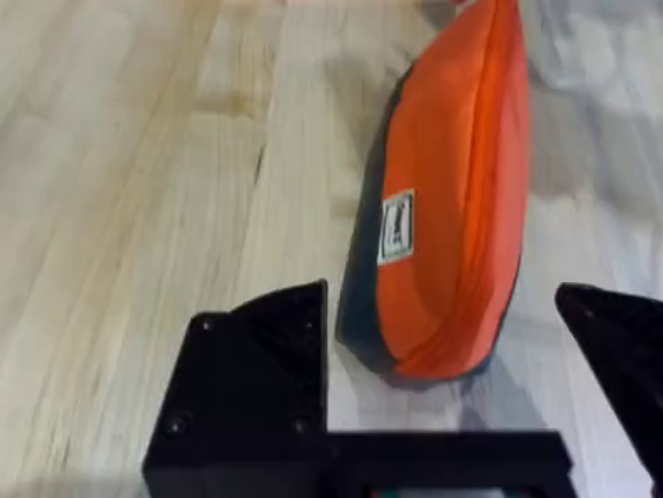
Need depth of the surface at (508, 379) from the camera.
Roughly 26.2 centimeters.
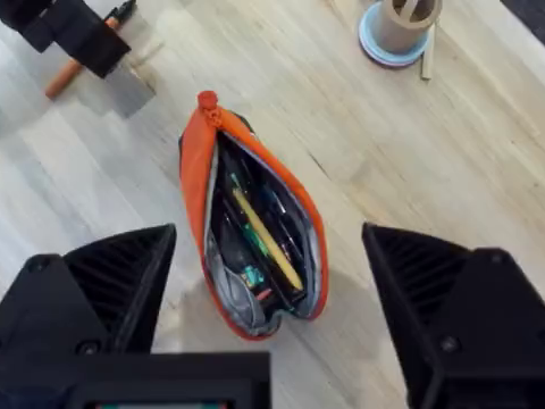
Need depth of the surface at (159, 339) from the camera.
Roughly 40.5 centimeters.
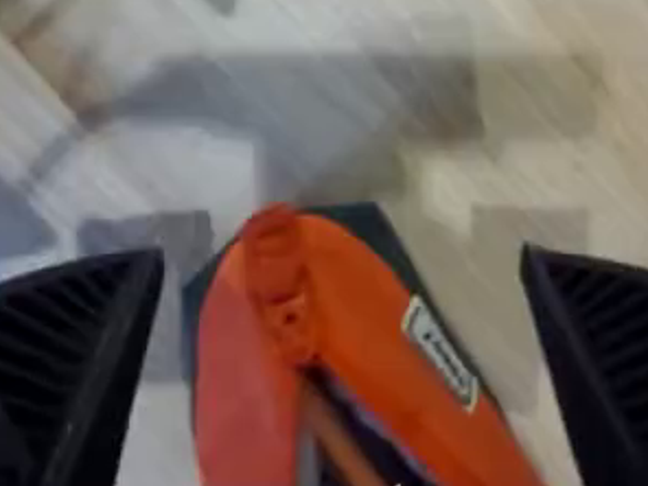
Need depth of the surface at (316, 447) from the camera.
Roughly 20.3 centimeters.
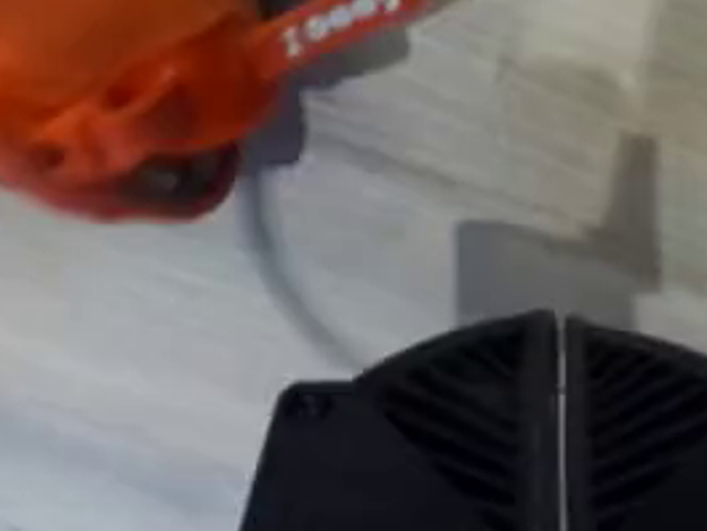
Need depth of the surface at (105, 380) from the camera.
Roughly 27.2 centimeters.
